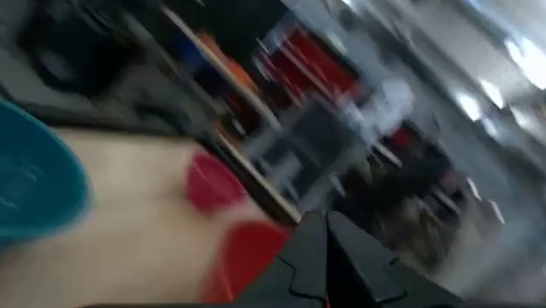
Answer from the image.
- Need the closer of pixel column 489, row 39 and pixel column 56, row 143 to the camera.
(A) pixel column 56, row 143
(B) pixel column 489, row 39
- A
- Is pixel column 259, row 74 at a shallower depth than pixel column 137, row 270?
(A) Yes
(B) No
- B
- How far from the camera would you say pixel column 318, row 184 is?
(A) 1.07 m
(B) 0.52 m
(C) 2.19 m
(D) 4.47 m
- C
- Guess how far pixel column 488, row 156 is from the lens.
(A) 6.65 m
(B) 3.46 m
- B
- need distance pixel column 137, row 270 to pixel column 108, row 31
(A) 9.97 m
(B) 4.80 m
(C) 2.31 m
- C
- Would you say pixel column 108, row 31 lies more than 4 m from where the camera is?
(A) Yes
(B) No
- B
